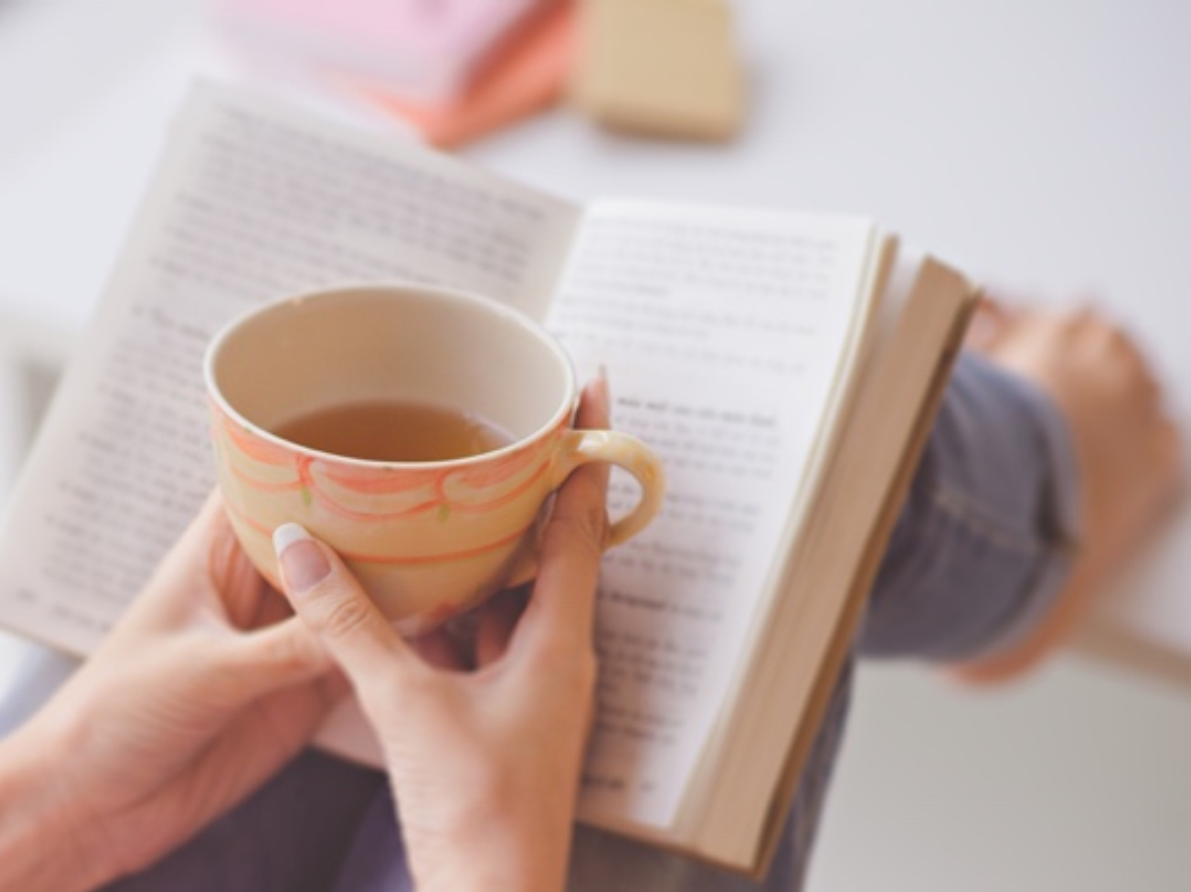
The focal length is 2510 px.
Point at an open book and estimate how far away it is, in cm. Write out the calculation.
Position in the image: (636, 300)
Edge pixels: (95, 314), (892, 516)
Size in pixels = √((892 − 95)² + (516 − 314)²) = 822 px
True size ≈ 23.8 cm
Distance = focal length × true size ÷ size in pixels = 2510 × 23.8 ÷ 822 = 72.7 cm
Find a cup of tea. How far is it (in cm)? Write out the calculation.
Position in the image: (404, 438)
Edge pixels: (210, 388), (656, 505)
Size in pixels = √((656 − 210)² + (505 − 388)²) = 461 px
True size ≈ 12.2 cm
Distance = focal length × true size ÷ size in pixels = 2510 × 12.2 ÷ 461 = 66.4 cm
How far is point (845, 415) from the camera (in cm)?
70.6
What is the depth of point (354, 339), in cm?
68.6
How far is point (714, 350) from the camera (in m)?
0.724
